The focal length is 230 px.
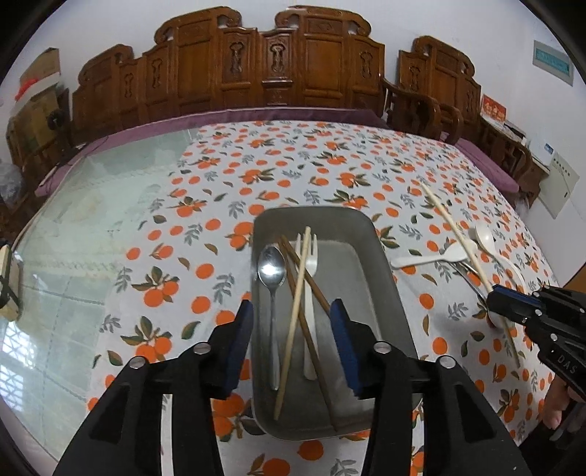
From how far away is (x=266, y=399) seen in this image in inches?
6.14

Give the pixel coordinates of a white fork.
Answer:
(309, 256)

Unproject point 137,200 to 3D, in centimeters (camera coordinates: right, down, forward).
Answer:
(-27.9, -8.8, 32.9)

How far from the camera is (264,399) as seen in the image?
0.154 meters

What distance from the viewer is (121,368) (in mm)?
157

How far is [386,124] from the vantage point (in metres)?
0.950

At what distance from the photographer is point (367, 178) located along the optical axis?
1.234ft

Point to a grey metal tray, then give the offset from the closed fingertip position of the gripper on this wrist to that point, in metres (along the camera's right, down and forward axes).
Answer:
(381,263), offset (0.086, -0.020, 0.075)

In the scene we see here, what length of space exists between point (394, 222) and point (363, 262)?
0.346 feet

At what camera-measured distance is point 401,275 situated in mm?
247

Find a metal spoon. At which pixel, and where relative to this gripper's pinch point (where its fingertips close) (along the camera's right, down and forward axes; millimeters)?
(271, 271), offset (-21, -12, 98)

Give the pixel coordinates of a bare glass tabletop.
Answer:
(80,234)

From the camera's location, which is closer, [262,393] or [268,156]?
[262,393]

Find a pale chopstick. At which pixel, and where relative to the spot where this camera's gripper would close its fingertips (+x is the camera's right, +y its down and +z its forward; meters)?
(297, 304), offset (0.004, 0.016, 0.071)

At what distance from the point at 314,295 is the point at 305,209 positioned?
89 mm

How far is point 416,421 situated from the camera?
0.140 m

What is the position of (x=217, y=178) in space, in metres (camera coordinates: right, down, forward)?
(-0.131, -0.122, 0.361)

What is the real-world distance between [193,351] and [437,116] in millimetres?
916

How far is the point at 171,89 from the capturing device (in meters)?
0.902

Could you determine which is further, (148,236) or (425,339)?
(148,236)

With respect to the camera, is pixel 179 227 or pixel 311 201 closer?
pixel 179 227

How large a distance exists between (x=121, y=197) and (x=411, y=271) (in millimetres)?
507
